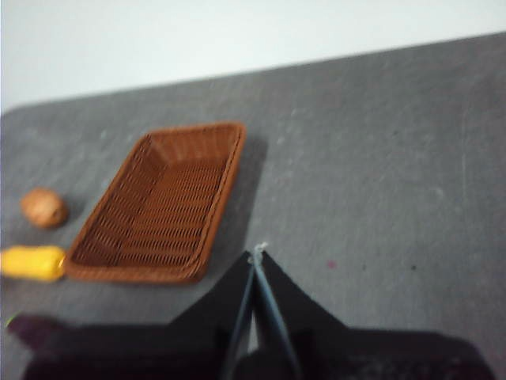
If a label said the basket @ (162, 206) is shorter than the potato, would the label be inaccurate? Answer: Yes.
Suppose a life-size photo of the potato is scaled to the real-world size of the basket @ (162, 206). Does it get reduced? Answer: No.
